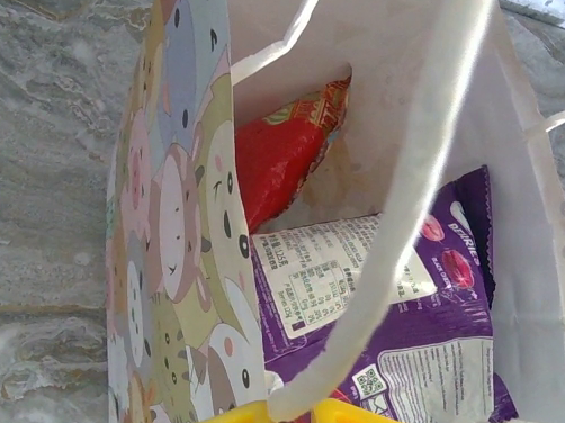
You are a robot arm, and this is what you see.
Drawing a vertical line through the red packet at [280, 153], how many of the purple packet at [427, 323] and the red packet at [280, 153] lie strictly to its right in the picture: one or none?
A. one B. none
A
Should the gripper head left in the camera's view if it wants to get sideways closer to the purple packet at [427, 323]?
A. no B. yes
A
